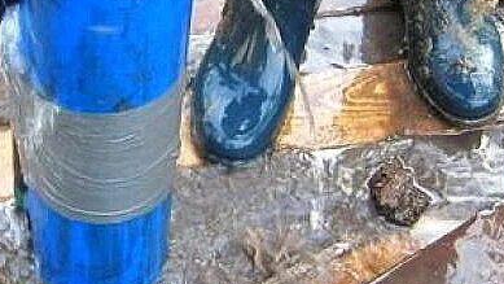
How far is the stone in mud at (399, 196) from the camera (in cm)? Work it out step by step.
Edge pixels: (378, 167), (417, 222)
Real size ≈ 11.6 cm
Size in pixels = sqrt((417 - 378)^2 + (222 - 167)^2) = 67 px
Focal length ≈ 1040 px
Depth = focal length * real size / size in pixels = 1040 * 11.6 / 67 = 180.1 cm
